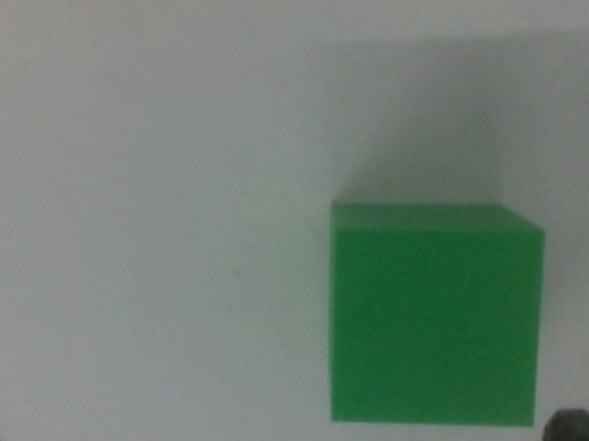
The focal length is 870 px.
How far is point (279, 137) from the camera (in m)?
0.249
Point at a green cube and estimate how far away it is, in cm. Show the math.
Location: (436, 265)
Opposite edges: (332, 312), (538, 316)
Size in the image = √((538 − 332)² + (316 − 312)²) = 206 px
Real size ≈ 4.8 cm
Distance from the camera = focal length × real size ÷ size in the image = 870 × 4.8 ÷ 206 = 20.3 cm
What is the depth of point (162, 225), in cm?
25.6
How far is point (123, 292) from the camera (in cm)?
26.0
